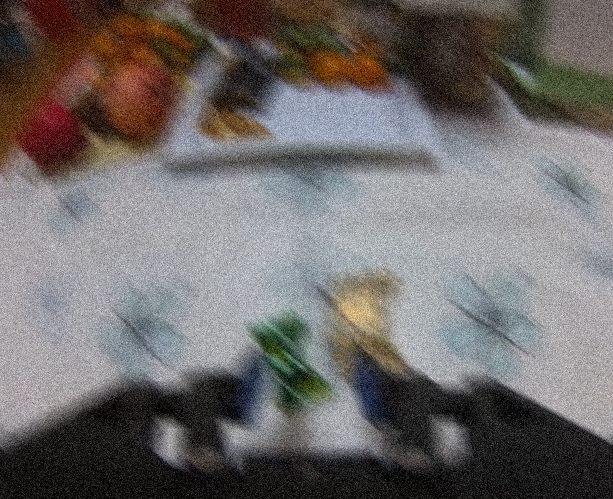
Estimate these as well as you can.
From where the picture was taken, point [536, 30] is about ten inches away.
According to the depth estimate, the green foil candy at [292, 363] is eight inches from the camera.
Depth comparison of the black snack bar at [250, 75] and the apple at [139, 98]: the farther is the black snack bar.
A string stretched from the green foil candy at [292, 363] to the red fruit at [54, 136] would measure fourteen inches.
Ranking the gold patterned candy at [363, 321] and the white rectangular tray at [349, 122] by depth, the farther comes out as the white rectangular tray.
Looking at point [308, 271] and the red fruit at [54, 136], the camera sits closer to point [308, 271].
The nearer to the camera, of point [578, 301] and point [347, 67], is point [578, 301].
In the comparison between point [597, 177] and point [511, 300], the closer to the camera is point [511, 300].
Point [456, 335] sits eight inches from the camera.
